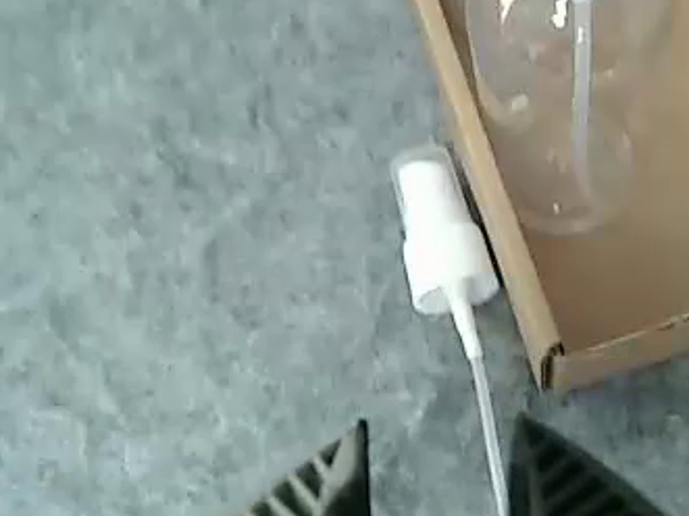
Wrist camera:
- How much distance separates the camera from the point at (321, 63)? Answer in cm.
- 33.3 centimetres
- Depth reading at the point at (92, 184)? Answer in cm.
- 33.2 centimetres
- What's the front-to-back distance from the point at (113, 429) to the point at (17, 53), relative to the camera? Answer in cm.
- 6.5 centimetres
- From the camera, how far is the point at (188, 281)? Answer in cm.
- 31.1 centimetres
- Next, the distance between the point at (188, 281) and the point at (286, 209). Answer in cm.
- 3.9 centimetres
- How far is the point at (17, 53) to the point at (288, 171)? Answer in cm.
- 11.3 centimetres
